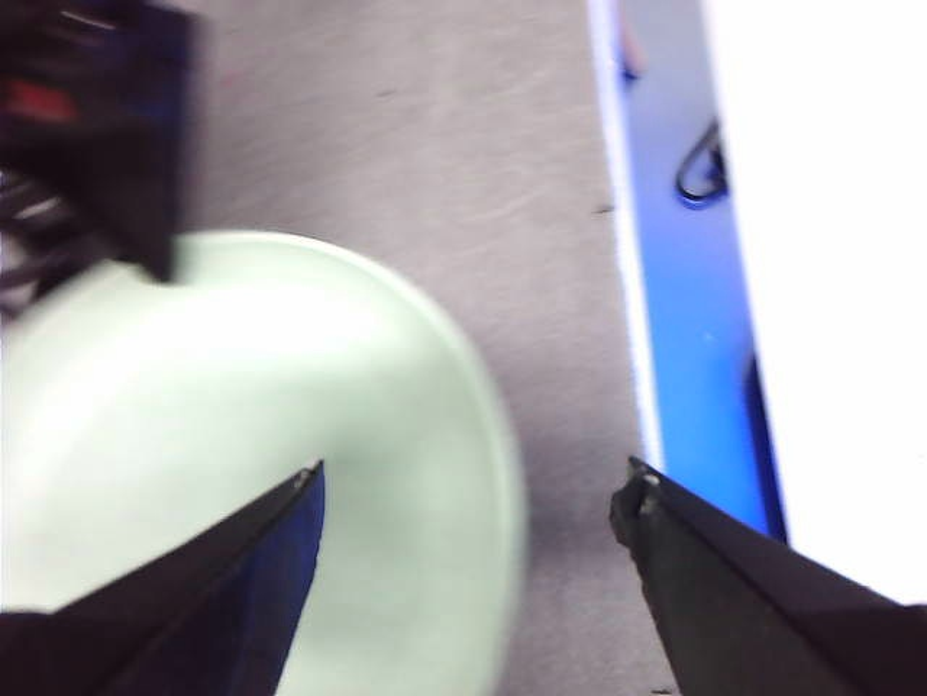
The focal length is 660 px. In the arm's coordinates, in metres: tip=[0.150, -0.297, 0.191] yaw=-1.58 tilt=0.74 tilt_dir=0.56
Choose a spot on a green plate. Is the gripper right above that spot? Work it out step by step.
Green plate: at (162, 402)
Where the gripper would land: (657, 498)
Gap right in the image ~ -0.145 m
Gap up in the image ~ 0.034 m
Image right, in the arm's axes = (cos(yaw), sin(yaw)) = (cos(-1.58), sin(-1.58)) = (-0.009, -1.000)
Image up, in the arm's axes = (-sin(yaw), cos(yaw)) = (1.000, -0.009)
Move = gap right * image right + gap up * image up = -0.145 * (-0.009, -1.000) + 0.034 * (1.000, -0.009) = (0.035, 0.145) m
New position = tip + move = (0.150, -0.297) + (0.035, 0.145) = (0.185, -0.152) m
Length of the move = sqrt(0.035**2 + 0.145**2) = 0.149 m
Lined up (within 0.02 m)? 0.149 >= 0.02, so no
